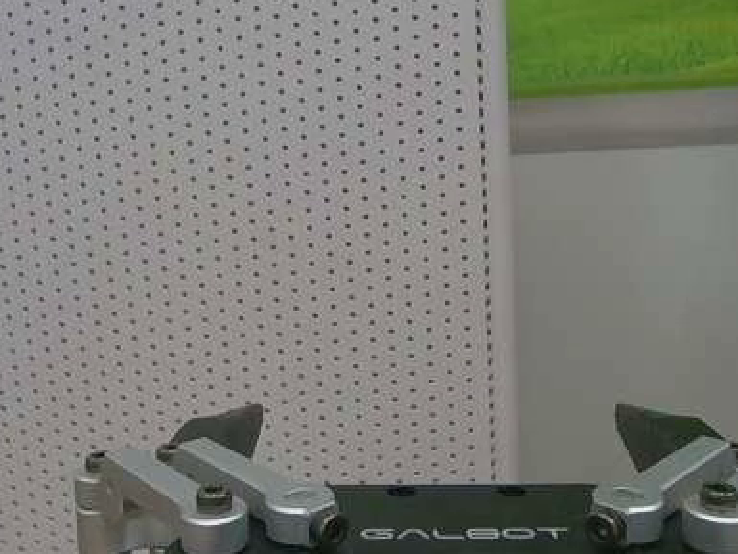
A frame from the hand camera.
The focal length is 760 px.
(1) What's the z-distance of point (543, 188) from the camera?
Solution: approximately 115.1 cm
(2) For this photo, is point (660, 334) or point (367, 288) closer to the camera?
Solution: point (367, 288)
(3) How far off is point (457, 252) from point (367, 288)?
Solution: approximately 8.6 cm
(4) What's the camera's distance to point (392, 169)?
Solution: approximately 65.3 cm
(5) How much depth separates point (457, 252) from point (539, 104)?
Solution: approximately 46.7 cm
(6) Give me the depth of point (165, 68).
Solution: approximately 65.8 cm
